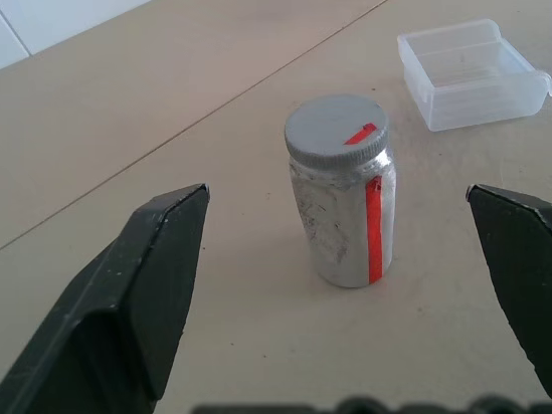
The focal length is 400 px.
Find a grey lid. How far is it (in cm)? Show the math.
Pixel: (318, 132)
Edges: (284, 135), (388, 127)
Apparent span = √((388 - 284)² + (135 - 127)²) = 104 px
True span ≈ 4.7 cm
Distance from the camera = focal length × true span / apparent span = 400 × 4.7 / 104 = 18.1 cm
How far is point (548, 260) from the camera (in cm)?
7.1
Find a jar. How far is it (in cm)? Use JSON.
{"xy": [343, 168], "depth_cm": 17.5}
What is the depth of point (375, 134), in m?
0.17
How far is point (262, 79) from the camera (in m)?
0.43
